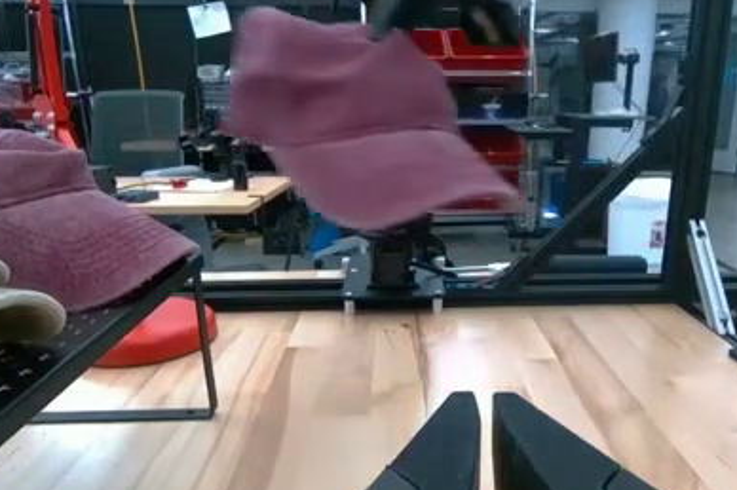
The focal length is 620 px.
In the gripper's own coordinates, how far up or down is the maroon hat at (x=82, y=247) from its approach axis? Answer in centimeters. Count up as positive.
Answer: -2.5
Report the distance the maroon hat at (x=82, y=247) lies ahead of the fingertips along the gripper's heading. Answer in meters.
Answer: 0.240
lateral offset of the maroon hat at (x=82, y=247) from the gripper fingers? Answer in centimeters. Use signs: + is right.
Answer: -20.8
